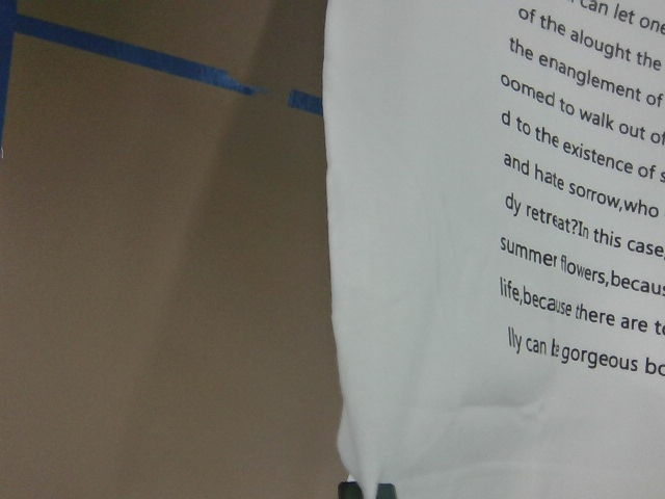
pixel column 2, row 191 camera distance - 27 cm.
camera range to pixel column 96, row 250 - 28 cm.
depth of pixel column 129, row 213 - 28 cm.
